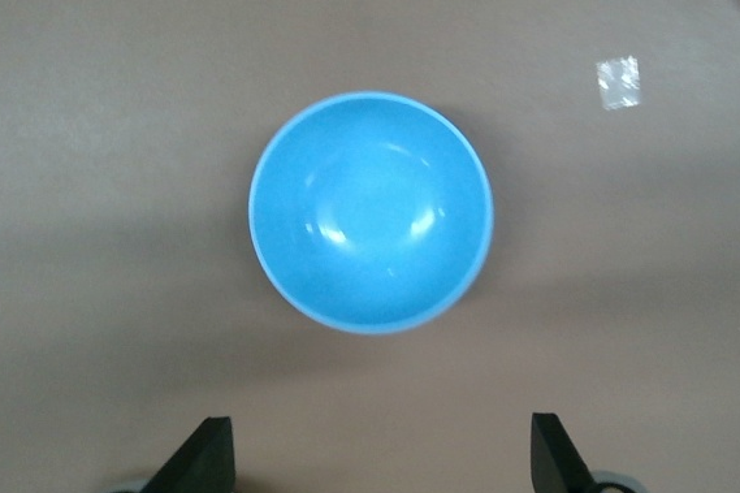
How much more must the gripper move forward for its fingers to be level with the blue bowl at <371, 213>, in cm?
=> 17.1
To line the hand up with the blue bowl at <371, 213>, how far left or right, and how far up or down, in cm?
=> 1.9 to the left / 6.1 up
